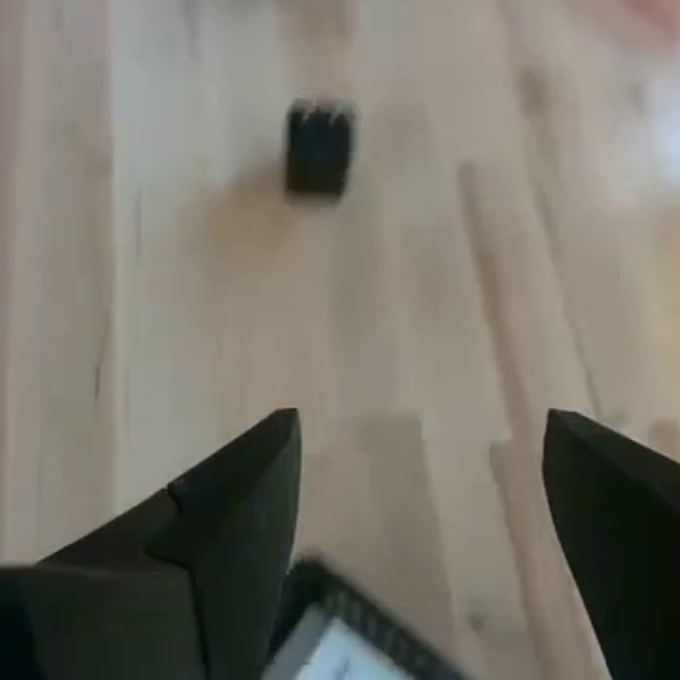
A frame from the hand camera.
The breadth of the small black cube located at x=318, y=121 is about 30 mm.
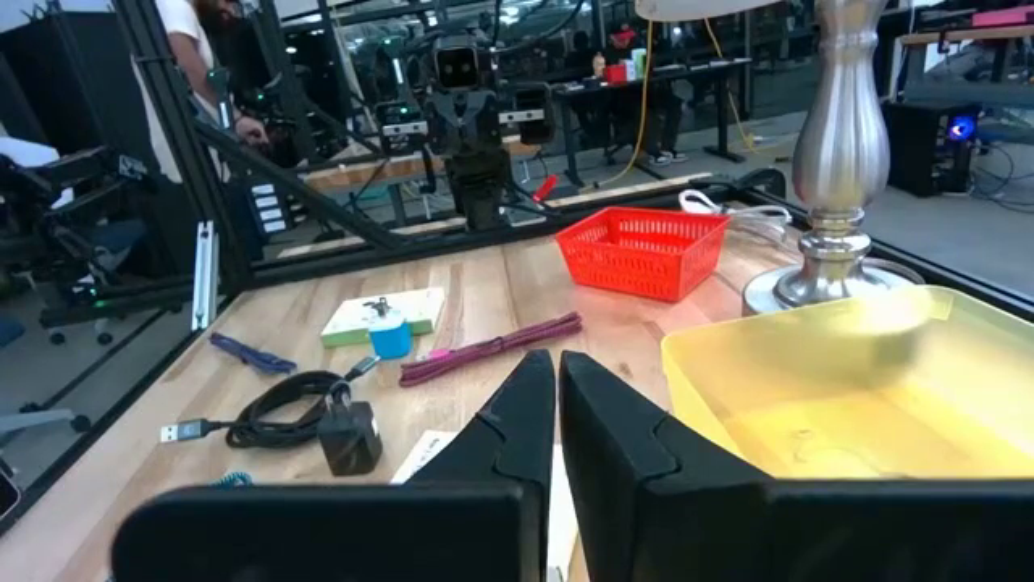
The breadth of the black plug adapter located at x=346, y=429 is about 37 mm.
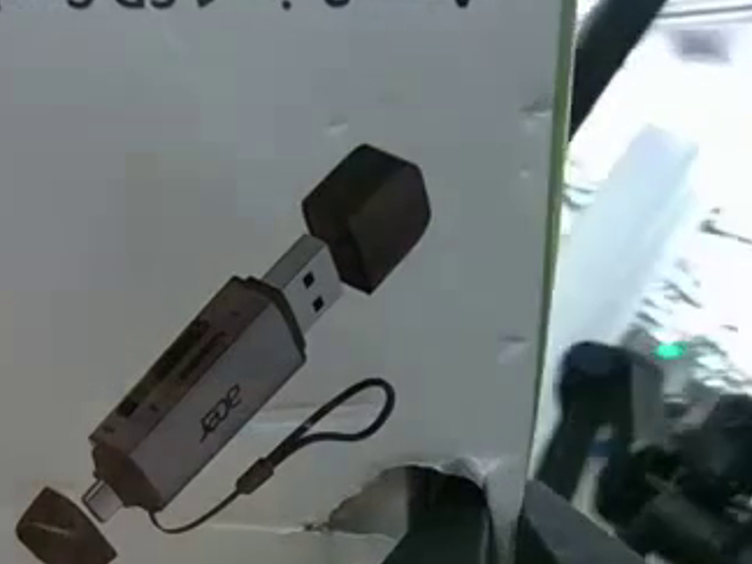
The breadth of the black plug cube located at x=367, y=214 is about 14 mm.
